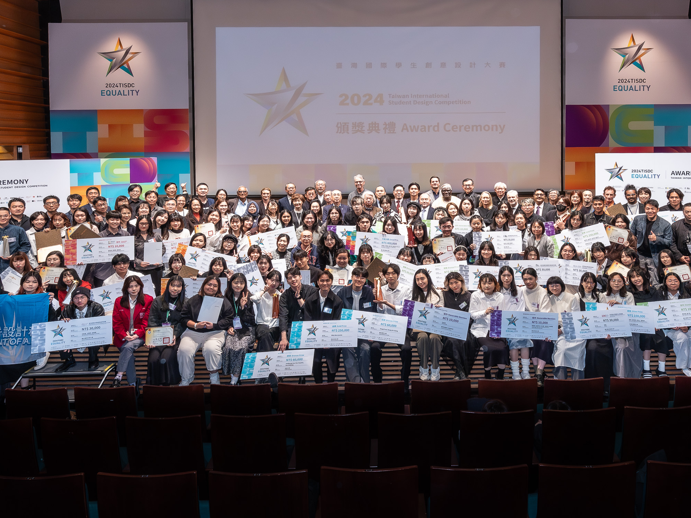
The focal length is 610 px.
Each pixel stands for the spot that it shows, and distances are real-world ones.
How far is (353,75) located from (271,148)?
88.2 inches

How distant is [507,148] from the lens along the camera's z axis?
1258 cm

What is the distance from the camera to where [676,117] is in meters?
12.6

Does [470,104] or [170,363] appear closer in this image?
[170,363]

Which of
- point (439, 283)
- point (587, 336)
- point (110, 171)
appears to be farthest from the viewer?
point (110, 171)

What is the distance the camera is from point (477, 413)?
158 inches

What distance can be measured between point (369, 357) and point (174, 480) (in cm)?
332

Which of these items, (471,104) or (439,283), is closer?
(439,283)

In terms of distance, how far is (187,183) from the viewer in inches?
501

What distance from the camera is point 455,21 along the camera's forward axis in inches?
485

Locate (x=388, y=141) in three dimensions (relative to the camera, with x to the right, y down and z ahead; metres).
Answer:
(0.88, -2.43, 12.57)

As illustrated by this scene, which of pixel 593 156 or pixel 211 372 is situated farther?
pixel 593 156

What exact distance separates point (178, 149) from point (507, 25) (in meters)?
7.18

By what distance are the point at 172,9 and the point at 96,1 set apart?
61.0 inches

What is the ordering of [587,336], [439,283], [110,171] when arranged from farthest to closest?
[110,171] > [439,283] > [587,336]

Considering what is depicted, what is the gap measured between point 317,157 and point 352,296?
637 cm

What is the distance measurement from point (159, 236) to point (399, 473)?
606 cm

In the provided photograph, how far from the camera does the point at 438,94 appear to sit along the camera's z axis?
1240 cm

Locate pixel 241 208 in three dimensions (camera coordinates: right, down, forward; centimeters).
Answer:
(-174, -85, 1020)

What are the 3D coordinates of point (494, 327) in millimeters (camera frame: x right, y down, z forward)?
(1526, 703, 6208)

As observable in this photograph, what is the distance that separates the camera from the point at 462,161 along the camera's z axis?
12.6 metres

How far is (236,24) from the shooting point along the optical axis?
40.5ft

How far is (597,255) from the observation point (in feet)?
23.4
